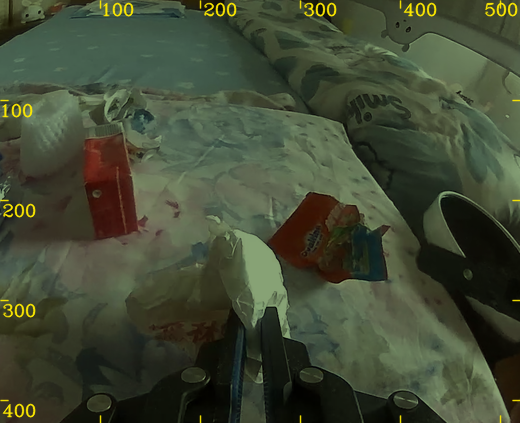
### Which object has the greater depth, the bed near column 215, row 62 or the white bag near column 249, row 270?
bed

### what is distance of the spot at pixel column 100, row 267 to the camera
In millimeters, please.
176

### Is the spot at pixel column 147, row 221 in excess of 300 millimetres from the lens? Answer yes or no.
No

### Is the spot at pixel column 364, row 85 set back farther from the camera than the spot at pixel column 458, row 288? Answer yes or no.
Yes

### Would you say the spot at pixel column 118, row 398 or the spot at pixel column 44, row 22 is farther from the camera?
spot at pixel column 44, row 22

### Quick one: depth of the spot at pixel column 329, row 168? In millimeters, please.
339

